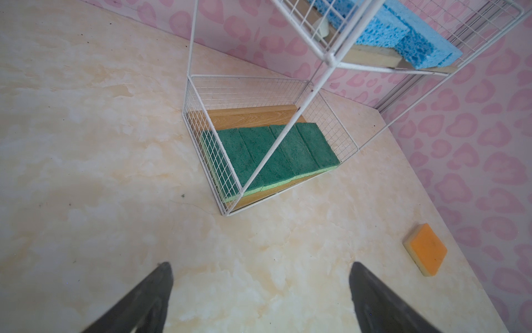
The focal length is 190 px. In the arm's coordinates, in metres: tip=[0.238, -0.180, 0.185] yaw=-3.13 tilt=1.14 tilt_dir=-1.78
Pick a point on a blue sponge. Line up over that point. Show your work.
Blue sponge: at (424, 47)
Spot straight below the gripper: (194, 295)
Gap right in the image ≈ 0.098 m
Gap up in the image ≈ 0.134 m
Image right, in the arm's axes = (cos(yaw), sin(yaw)) = (cos(-3.13), sin(-3.13)) = (-1.000, -0.012)
Image up, in the arm's axes = (-sin(yaw), cos(yaw)) = (0.012, -1.000)
Move = gap right * image right + gap up * image up = 0.098 * (-1.000, -0.012) + 0.134 * (0.012, -1.000) = (-0.096, -0.135) m
New position = tip + move = (0.238, -0.180) + (-0.096, -0.135) = (0.142, -0.315) m
Length of the move = sqrt((-0.096)^2 + (-0.135)^2) = 0.166 m
Lined up already (within 0.02 m)? 0.166 >= 0.02, so no
